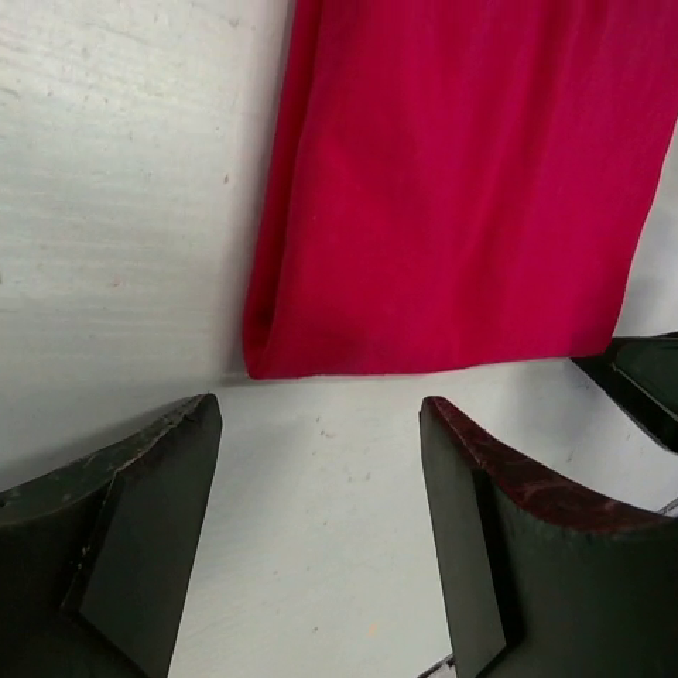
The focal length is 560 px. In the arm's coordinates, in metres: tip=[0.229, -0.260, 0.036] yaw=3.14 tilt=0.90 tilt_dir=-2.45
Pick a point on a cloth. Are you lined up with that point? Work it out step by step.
Cloth: pixel (469, 147)
Spot straight below the gripper: (266, 382)
Error right in the picture ≈ 0.077 m
Error up in the picture ≈ 0.064 m
Picture right, in the arm's axes = (cos(yaw), sin(yaw)) = (cos(3.14), sin(3.14)) = (-1.000, 0.002)
Picture up, in the arm's axes = (-sin(yaw), cos(yaw)) = (-0.002, -1.000)
Move = error right × picture right + error up × picture up = 0.077 × (-1.000, 0.002) + 0.064 × (-0.002, -1.000) = (-0.077, -0.064) m
New position = tip + move = (0.229, -0.260) + (-0.077, -0.064) = (0.152, -0.324) m
Distance to move = √((-0.077)² + (-0.064)²) = 0.100 m
Lined up (within 0.02 m)? 0.100 ≥ 0.02, so no
